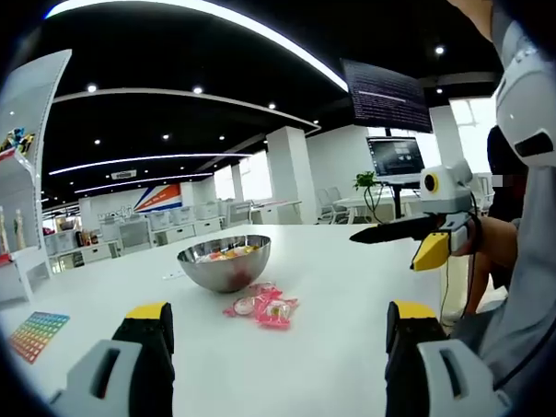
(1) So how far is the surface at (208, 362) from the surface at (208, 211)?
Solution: Looks like 2.66 metres.
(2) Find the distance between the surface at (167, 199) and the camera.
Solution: The camera is 6.00 metres from the surface at (167, 199).
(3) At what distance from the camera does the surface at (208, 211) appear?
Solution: 2.66 metres or so.
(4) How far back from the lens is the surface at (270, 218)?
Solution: I'd say 3.30 metres.
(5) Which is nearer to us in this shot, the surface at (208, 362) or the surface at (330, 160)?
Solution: the surface at (208, 362)
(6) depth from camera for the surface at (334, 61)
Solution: It's roughly 2.31 metres from the lens.
